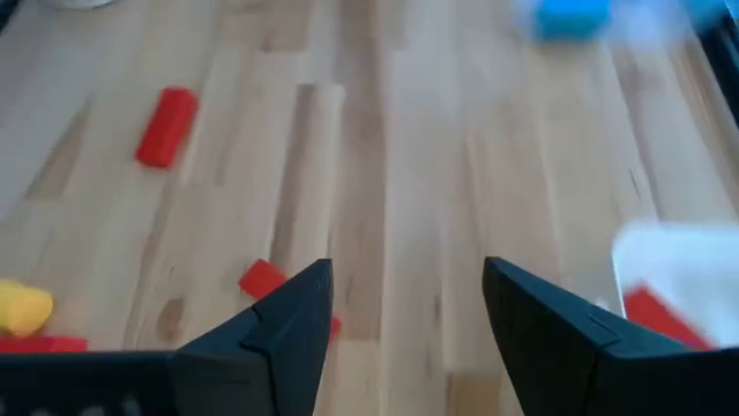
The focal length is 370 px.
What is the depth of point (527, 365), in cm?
8.1
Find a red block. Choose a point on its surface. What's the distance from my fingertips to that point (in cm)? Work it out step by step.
Where the fingertips would meet: at (412, 273), depth ≈ 10.9 cm
Red block: at (170, 121), depth ≈ 32.5 cm
Forward = object depth - fingertip depth = 32.5 - 10.9 = 21.6 cm
Right of the fingertips ≈ -19.1 cm
Down from the fingertips ≈ -9.5 cm
Distance = √(forward² + right² + down²) = √(21.6² + (-19.1)² + (-9.5)²) = 30.4 cm
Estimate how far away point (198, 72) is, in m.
0.364
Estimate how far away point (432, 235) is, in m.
0.296
